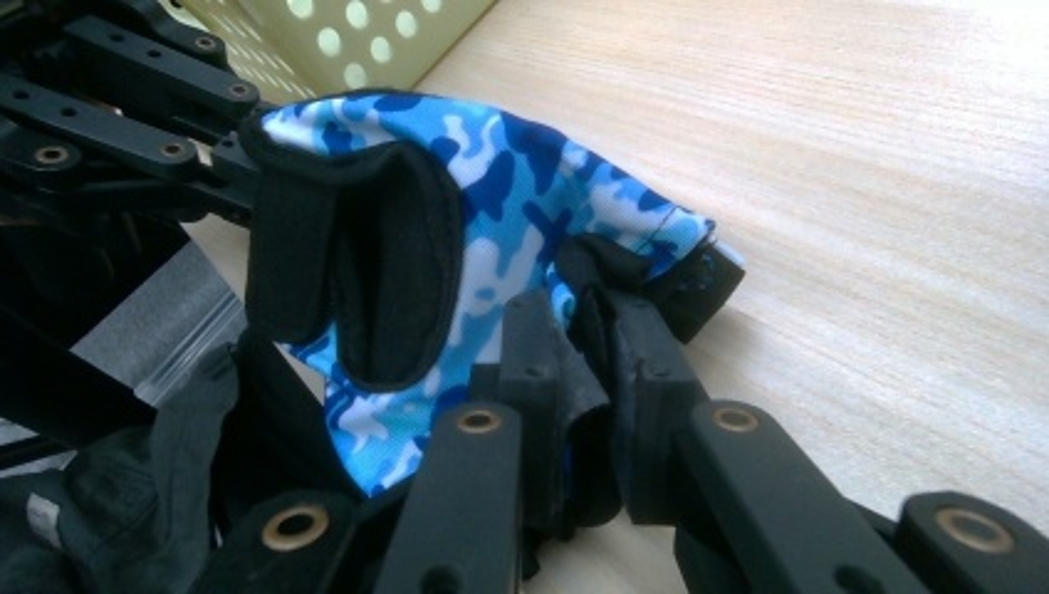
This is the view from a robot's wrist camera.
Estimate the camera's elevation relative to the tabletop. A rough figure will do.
12 cm

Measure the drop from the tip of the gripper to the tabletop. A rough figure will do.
2 cm

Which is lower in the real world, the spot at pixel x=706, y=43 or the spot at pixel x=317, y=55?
The spot at pixel x=706, y=43

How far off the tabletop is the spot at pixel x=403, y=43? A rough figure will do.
2 cm

